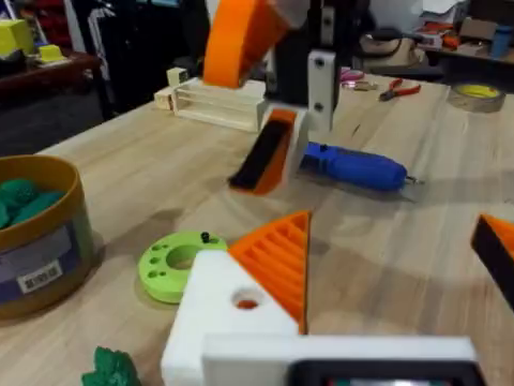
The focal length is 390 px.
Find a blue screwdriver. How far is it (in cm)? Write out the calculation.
Location: (364, 169)
Opposite edges: (356, 184), (362, 152)
Size in the image = sqrt((362 - 356)^2 + (184 - 152)^2) = 33 px
Physical size ≈ 4.4 cm
Depth = focal length * physical size / size in the image = 390 * 4.4 / 33 = 52.0 cm
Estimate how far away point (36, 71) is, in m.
1.305
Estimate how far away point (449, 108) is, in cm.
78.7
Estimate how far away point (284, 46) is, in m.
0.285
